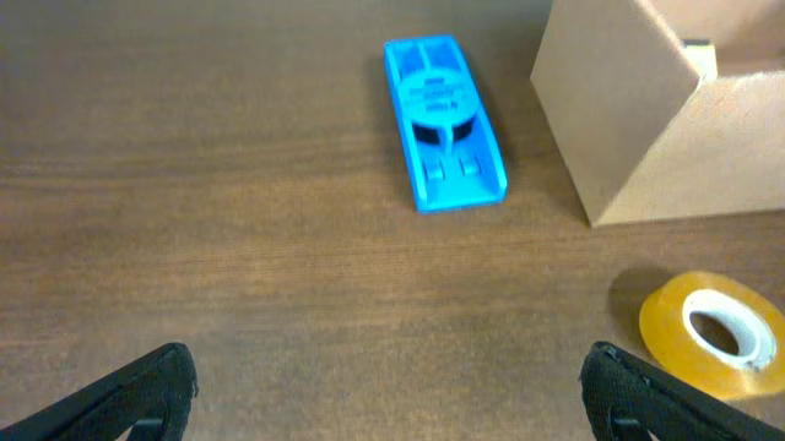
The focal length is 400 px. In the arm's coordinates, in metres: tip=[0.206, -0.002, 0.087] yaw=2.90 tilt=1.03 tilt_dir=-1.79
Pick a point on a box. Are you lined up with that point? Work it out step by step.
Box: pixel (669, 134)
Spot straight below the gripper: (399, 415)
Error right in the picture ≈ 0.116 m
Error up in the picture ≈ 0.099 m
Picture right, in the arm's axes = (cos(yaw), sin(yaw)) = (cos(2.90), sin(2.90)) = (-0.971, 0.239)
Picture up, in the arm's axes = (-sin(yaw), cos(yaw)) = (-0.239, -0.971)
Move = error right * picture right + error up * picture up = 0.116 * (-0.971, 0.239) + 0.099 * (-0.239, -0.971) = (-0.136, -0.068) m
Target = tip + move = (0.206, -0.002) + (-0.136, -0.068) = (0.070, -0.070) m
Length of the move = sqrt((-0.136)^2 + (-0.068)^2) = 0.152 m
Lined up (within 0.02 m)? 0.152 >= 0.02, so no
